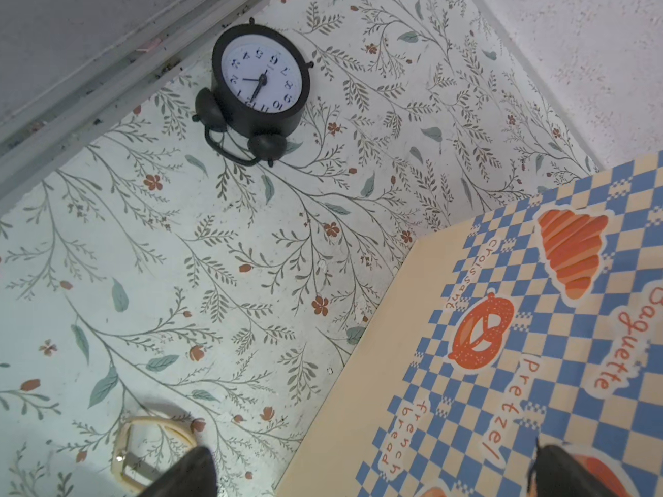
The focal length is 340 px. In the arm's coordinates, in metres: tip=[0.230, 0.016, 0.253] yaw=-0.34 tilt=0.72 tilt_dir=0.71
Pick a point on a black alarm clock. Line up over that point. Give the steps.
Black alarm clock: pixel (253, 101)
Going straight down, the gripper lands at: (268, 368)
Gap right in the picture ≈ -0.025 m
Gap up in the picture ≈ 0.226 m
Picture right, in the arm's axes = (cos(yaw), sin(yaw)) = (cos(-0.34), sin(-0.34)) = (0.943, -0.333)
Picture up, in the arm's axes = (-sin(yaw), cos(yaw)) = (0.333, 0.943)
Move = gap right × picture right + gap up × picture up = -0.025 × (0.943, -0.333) + 0.226 × (0.333, 0.943) = (0.052, 0.221) m
Goal = tip + move = (0.230, 0.016) + (0.052, 0.221) = (0.282, 0.237) m
Distance to move = √(0.052² + 0.221²) = 0.227 m
Already lined up (within 0.02 m)? 0.227 ≥ 0.02, so no
